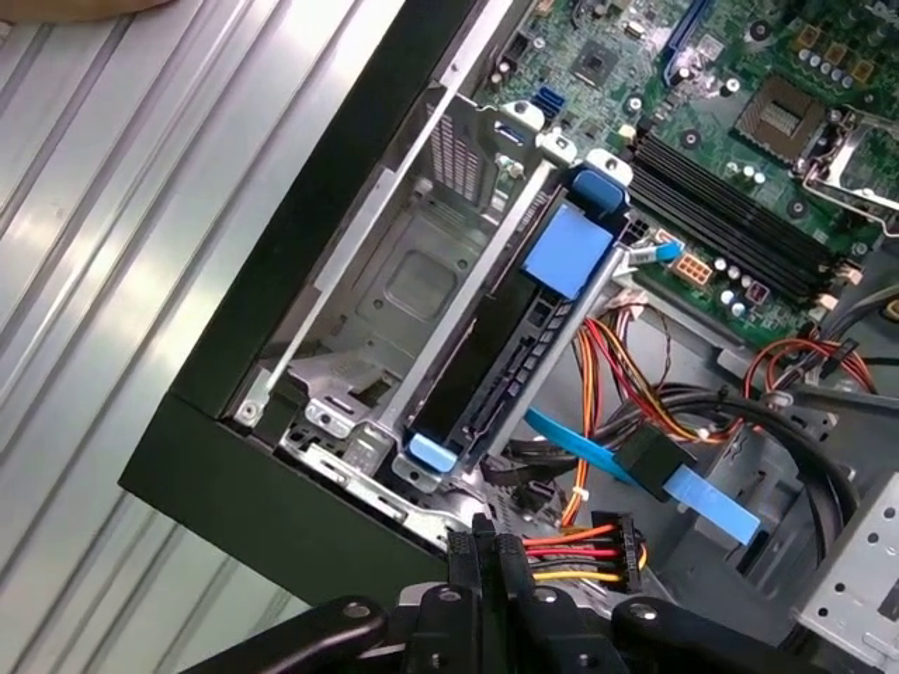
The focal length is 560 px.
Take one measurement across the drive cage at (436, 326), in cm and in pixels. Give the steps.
True size ≈ 14.0 cm
Endpoints: (340, 487), (554, 130)
Size in the image = √((554 − 340)² + (487 − 130)²) = 416 px
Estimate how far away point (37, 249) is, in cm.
35.3
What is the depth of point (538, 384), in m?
0.203
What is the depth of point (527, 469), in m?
0.283
